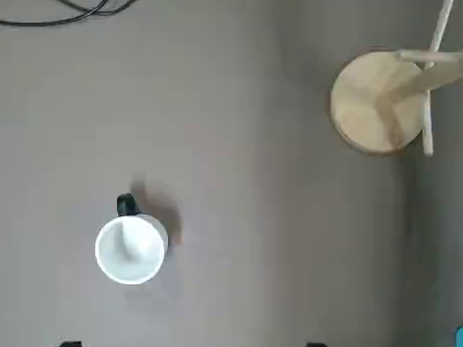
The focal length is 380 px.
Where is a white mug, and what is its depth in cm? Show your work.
Pixel: (131, 244)
Edges: (114, 279), (148, 215)
Apparent size = √((148 − 114)² + (279 − 215)²) = 72 px
Real size ≈ 10.6 cm
Depth = focal length × real size / apparent size = 380 × 10.6 / 72 = 55.9 cm
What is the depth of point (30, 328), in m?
0.63
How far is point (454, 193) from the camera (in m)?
0.60
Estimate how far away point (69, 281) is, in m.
0.62
